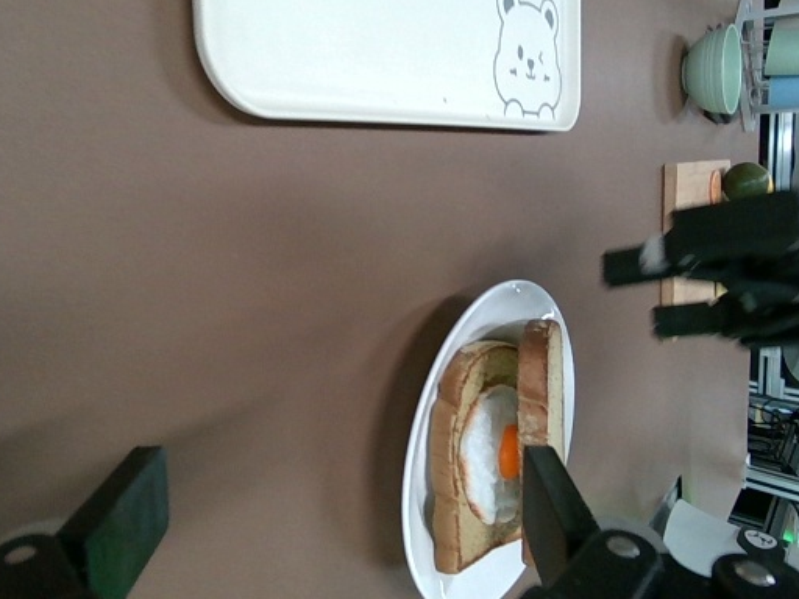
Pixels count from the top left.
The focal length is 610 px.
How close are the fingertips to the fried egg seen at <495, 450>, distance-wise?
257 millimeters
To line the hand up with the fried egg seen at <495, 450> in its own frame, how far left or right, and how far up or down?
right by 83 millimeters and down by 100 millimeters
